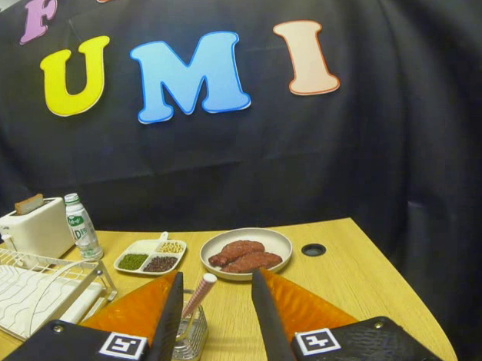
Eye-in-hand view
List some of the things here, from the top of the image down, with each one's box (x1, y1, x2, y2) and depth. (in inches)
- colorful letter sign: [273, 21, 340, 95], 26.6 in
- colorful letter sign: [130, 31, 251, 124], 27.3 in
- colorful letter sign: [40, 36, 110, 117], 28.8 in
- white green bottle: [64, 193, 103, 260], 20.7 in
- white plate: [201, 227, 293, 281], 22.0 in
- white divided tray: [114, 232, 187, 276], 23.4 in
- brown sausage: [208, 240, 264, 267], 20.7 in
- brown sausage: [222, 251, 282, 273], 18.7 in

